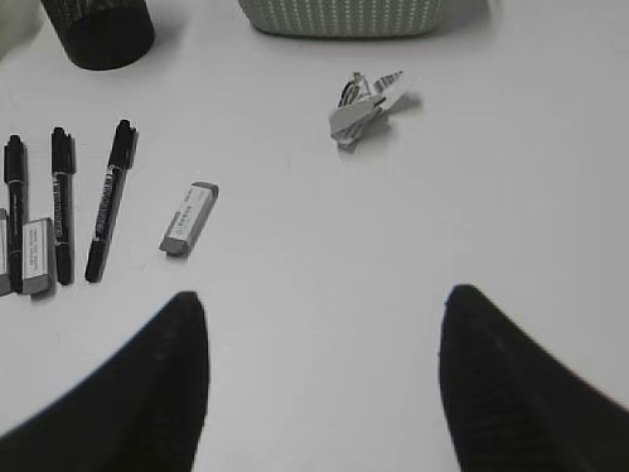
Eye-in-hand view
I'd like to know how much farther the point at (502, 101) is than the point at (291, 247) from where the camera is. Use centimetres. No need to be exact.
6
What's the camera's distance to the point at (589, 399) (centimetres)? No need to be exact.
8
Which of the point at (373, 78) and the point at (49, 277) is at the front, depth-wise?
point at (49, 277)
From the camera, how far is the point at (92, 99) (centimetres)? No need to be exact.
49
how far away is the point at (373, 78) from the point at (589, 399)
Use centimetres. No need to be exact.
43
what is distance between the point at (49, 277) and the point at (92, 99)
Use centimetres. No need to be exact.
17
